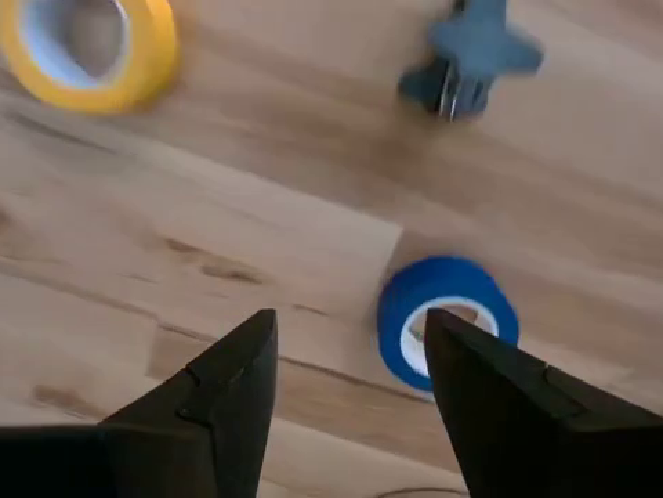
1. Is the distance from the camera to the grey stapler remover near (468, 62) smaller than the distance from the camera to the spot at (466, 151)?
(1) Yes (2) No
(1) Yes
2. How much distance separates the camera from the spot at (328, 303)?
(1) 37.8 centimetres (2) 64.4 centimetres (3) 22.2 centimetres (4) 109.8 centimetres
(3) 22.2 centimetres
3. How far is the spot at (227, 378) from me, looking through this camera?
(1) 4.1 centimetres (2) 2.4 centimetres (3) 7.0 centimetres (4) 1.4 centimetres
(3) 7.0 centimetres
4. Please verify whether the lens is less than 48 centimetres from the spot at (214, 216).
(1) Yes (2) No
(1) Yes
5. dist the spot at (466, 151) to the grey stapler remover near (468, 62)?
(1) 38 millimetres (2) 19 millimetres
(1) 38 millimetres
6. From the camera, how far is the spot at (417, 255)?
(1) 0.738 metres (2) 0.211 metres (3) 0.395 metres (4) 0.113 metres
(2) 0.211 metres
